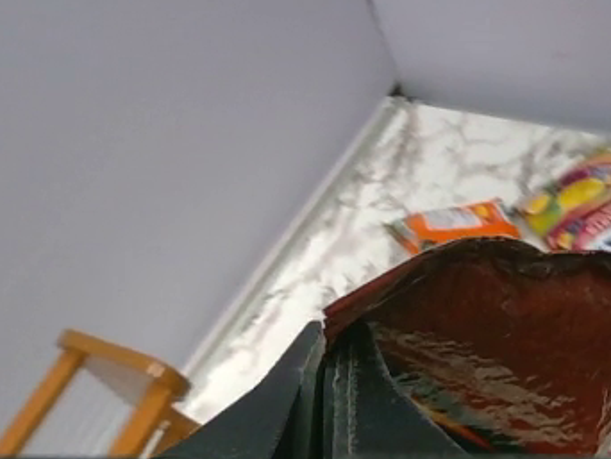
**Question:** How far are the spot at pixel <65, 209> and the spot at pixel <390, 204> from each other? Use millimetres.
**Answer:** 389 millimetres

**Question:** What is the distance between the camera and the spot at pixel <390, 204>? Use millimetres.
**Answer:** 877 millimetres

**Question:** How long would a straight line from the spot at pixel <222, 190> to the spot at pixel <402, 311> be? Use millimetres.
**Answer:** 684 millimetres

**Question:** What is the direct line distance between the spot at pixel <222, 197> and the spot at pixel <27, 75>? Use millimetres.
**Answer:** 264 millimetres

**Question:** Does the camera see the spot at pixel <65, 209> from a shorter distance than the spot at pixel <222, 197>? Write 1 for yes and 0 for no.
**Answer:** 1

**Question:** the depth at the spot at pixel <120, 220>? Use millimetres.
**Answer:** 719 millimetres

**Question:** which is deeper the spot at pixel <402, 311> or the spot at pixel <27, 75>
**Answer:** the spot at pixel <27, 75>

